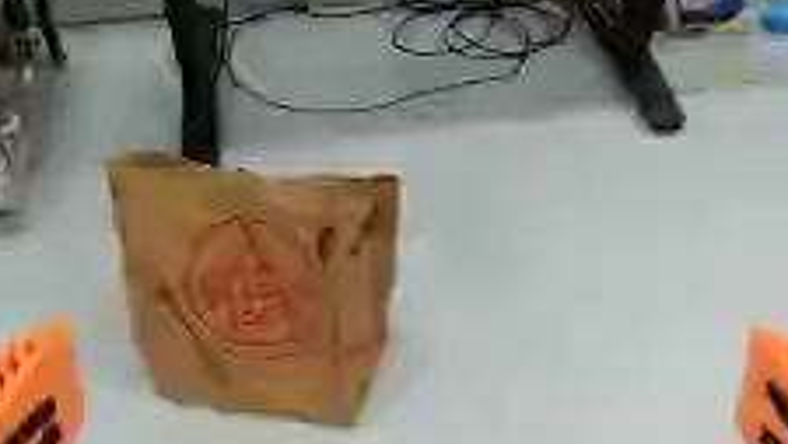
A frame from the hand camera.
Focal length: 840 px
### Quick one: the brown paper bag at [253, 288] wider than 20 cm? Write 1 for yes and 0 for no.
1

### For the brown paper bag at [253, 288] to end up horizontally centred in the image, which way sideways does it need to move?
right

